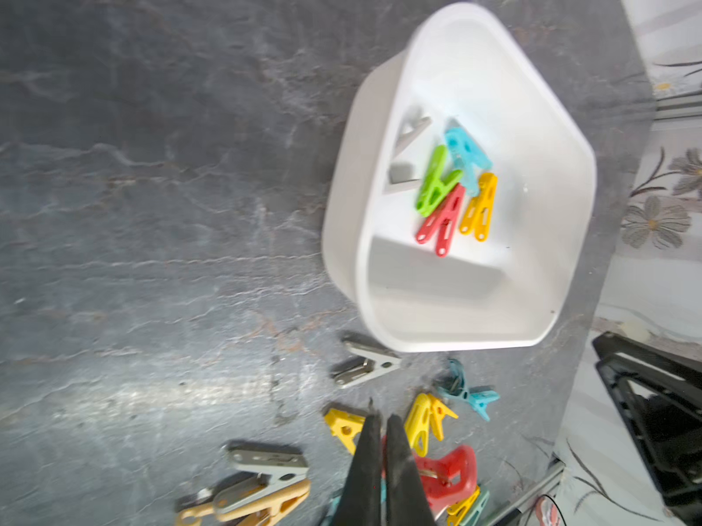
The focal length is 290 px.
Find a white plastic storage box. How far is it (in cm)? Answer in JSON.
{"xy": [481, 298], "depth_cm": 29.5}
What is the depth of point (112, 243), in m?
0.123
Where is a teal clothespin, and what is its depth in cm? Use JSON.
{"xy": [478, 399], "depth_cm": 33.3}
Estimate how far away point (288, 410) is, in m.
0.193
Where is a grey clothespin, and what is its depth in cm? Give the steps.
Pixel: (279, 470)
Edge pixels: (243, 448), (264, 496)
Span in the image = sqrt((264 - 243)**2 + (496 - 448)**2) = 52 px
True span ~ 3.2 cm
Depth = focal length * true span / span in the image = 290 * 3.2 / 52 = 17.8 cm
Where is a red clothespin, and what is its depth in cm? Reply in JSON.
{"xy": [440, 222], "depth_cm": 22.3}
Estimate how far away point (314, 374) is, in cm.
20.0
